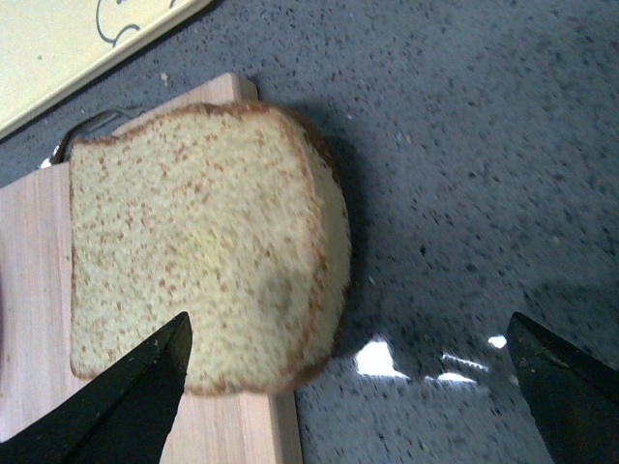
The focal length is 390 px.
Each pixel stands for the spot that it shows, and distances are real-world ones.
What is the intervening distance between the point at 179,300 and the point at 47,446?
3.45 inches

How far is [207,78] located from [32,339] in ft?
0.647

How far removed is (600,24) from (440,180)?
0.060 m

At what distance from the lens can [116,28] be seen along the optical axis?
0.742 ft

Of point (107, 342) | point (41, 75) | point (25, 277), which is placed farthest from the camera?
point (41, 75)

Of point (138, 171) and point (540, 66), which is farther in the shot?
point (138, 171)

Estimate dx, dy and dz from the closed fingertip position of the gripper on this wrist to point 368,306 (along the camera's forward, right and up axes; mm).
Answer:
(40, 13, -3)

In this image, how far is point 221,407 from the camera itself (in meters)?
0.156

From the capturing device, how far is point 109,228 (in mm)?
172

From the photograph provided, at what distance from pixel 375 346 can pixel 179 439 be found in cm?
10.1

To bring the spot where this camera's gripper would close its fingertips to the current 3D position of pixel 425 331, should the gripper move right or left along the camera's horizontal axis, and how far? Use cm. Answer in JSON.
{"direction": "right", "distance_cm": 3.1}

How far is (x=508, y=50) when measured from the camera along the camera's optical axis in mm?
120

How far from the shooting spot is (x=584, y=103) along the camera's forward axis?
0.360 feet

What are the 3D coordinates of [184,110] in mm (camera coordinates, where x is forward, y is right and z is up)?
(147, -48, 48)

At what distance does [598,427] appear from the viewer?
0.074 meters

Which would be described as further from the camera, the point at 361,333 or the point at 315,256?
the point at 361,333

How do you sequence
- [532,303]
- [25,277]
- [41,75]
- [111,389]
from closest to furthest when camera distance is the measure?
1. [111,389]
2. [532,303]
3. [25,277]
4. [41,75]

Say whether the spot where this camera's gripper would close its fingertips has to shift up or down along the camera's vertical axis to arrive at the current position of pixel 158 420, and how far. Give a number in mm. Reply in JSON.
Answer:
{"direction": "down", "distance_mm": 18}

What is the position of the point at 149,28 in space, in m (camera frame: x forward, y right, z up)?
(0.202, -0.085, 0.110)

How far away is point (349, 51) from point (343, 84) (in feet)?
0.042

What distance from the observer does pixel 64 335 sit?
0.222 m

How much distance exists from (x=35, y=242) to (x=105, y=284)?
0.111 metres

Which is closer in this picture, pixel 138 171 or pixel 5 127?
pixel 138 171

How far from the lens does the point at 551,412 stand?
0.280ft

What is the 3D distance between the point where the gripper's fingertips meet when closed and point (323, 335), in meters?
0.020

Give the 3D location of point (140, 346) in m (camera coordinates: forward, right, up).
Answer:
(0.085, -0.037, -0.024)

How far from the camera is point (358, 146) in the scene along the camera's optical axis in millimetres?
145
